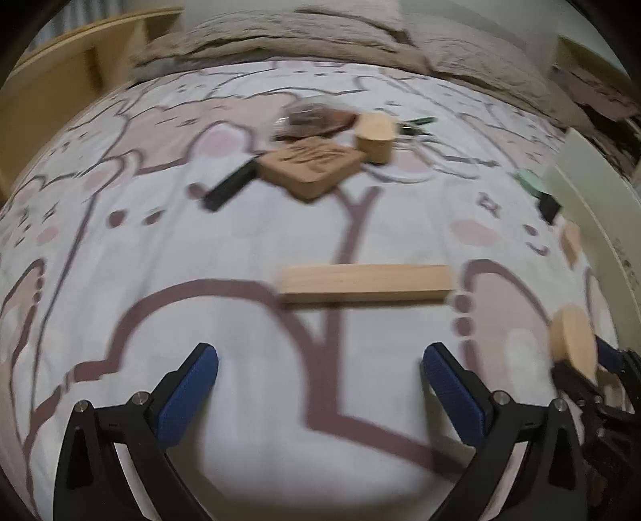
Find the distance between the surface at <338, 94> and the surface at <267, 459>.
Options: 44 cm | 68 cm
44 cm

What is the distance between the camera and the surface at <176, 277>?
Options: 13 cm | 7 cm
13 cm

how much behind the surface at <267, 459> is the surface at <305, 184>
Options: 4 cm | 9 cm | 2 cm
9 cm

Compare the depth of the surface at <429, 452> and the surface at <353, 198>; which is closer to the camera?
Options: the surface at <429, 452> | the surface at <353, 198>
the surface at <429, 452>

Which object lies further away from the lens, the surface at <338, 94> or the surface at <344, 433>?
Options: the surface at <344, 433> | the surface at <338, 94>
the surface at <338, 94>

